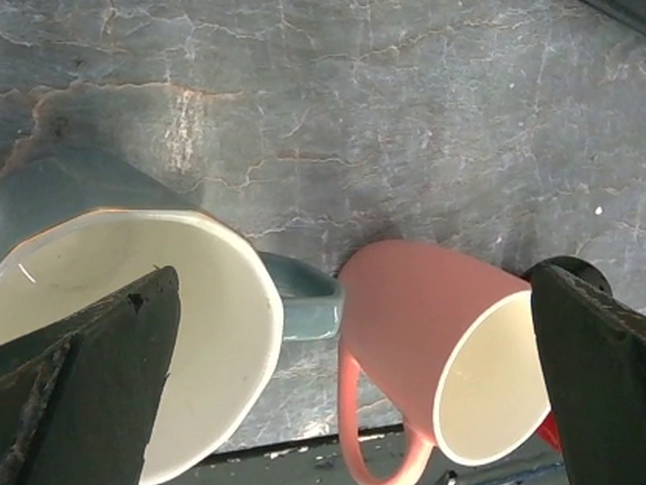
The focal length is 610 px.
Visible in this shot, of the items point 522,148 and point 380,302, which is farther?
point 522,148

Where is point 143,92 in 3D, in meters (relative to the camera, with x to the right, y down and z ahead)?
(-0.073, -0.062, 0.250)

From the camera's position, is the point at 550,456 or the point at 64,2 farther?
the point at 550,456

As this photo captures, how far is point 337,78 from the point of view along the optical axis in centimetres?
29.0

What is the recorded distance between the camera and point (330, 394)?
35.3 cm

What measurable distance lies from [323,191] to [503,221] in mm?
135

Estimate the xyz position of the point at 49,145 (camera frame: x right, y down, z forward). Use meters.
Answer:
(-0.106, -0.038, 0.239)

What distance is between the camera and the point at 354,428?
0.301 m

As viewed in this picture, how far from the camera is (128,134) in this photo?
9.94 inches

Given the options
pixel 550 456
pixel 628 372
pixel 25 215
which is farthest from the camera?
pixel 550 456

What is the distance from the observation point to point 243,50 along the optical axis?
26.4 centimetres

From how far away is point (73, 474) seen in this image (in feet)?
0.328

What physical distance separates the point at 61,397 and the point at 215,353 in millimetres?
95

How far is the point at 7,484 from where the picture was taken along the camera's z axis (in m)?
0.082

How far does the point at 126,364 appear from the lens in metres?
0.120

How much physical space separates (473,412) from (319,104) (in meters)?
0.162

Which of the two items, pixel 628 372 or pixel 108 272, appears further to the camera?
pixel 108 272

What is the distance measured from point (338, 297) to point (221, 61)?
0.395 feet

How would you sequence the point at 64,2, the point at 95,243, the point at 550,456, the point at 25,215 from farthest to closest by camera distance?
1. the point at 550,456
2. the point at 95,243
3. the point at 64,2
4. the point at 25,215

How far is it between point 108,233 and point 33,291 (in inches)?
1.38

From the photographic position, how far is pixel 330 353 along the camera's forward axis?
343mm

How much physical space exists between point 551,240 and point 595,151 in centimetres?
6.8

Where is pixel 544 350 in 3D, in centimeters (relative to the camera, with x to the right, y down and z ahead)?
(4.9, 2.4, 13.5)
